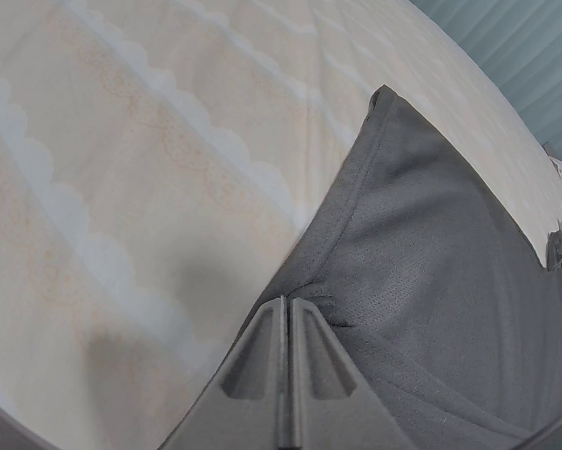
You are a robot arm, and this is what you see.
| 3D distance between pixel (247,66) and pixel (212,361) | 16.8 cm |
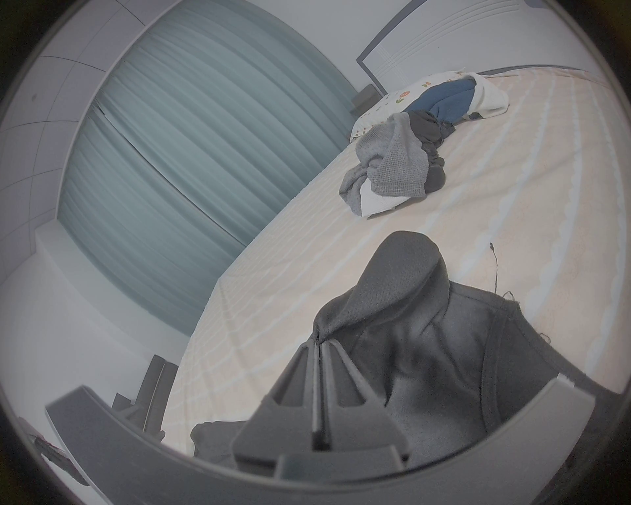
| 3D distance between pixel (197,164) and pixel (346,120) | 132.4 cm |
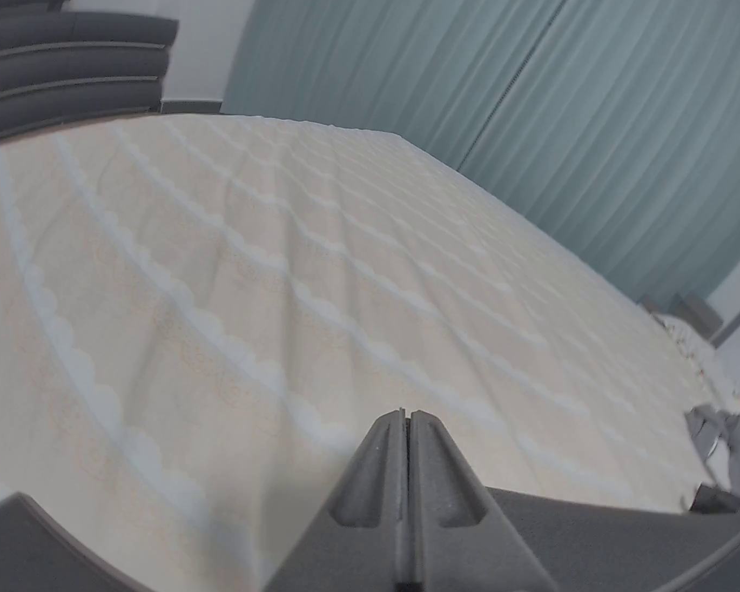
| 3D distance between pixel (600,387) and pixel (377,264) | 34.5 cm |
